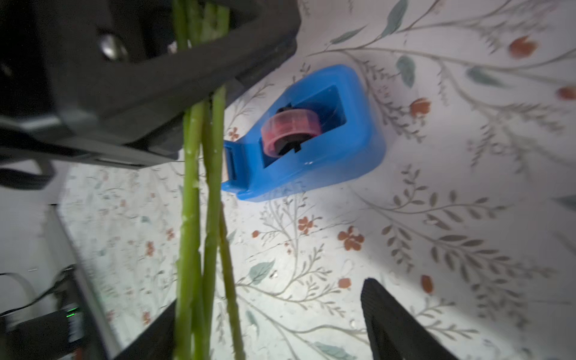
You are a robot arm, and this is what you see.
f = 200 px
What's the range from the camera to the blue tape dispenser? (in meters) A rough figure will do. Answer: 0.11
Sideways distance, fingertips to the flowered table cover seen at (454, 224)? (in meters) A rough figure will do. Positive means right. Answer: 0.10
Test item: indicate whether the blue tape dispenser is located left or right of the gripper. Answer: right
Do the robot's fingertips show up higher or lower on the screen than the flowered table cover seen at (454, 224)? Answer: lower
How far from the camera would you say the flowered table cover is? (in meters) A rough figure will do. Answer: 0.12
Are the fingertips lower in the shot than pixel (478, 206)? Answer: yes
